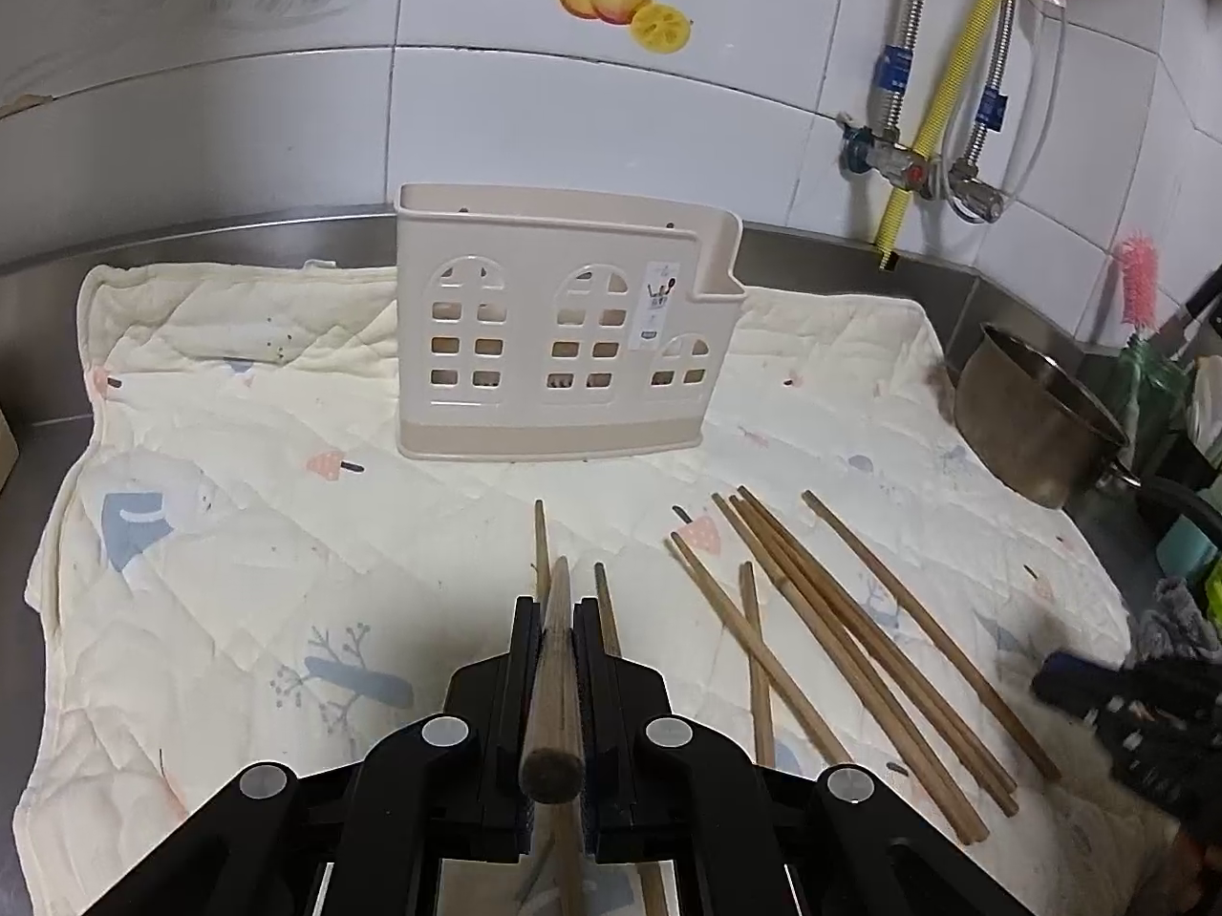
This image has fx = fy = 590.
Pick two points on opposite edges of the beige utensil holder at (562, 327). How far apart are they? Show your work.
Physical size ≈ 15.5 cm
Edges: (570, 190), (570, 457)
Size in pixels = 457 - 190 = 267 px
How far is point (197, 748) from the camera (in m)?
0.18
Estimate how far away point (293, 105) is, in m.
0.28
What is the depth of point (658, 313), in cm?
29.7
